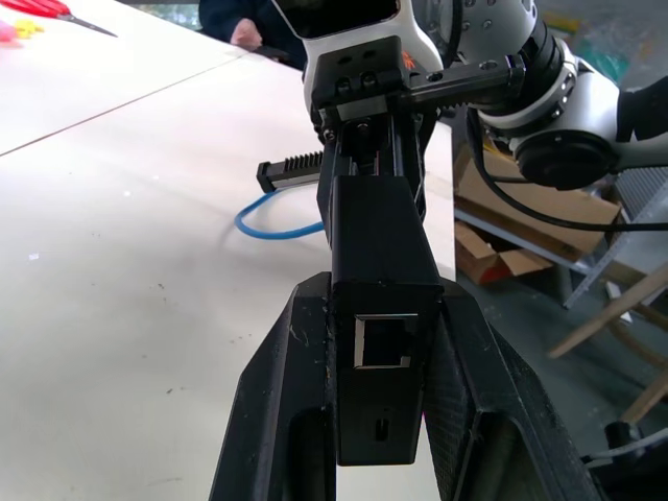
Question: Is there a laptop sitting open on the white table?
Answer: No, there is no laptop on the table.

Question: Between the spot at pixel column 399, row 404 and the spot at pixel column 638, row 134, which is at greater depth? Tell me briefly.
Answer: The spot at pixel column 638, row 134, by depth.

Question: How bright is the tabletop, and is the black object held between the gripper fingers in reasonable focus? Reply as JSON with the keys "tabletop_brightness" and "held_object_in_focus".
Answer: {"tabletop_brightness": "bright", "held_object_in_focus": true}

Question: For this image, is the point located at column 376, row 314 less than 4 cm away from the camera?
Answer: no

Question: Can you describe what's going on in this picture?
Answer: A black gripper is holding a dark, box-like object with a rectangular opening in its end, above a white table. Another robot arm in white and black is just beyond it, with a blue cable lying on the table nearby. A person's hand is partly visible at the far edge of the table, and cardboard boxes sit off to the right.

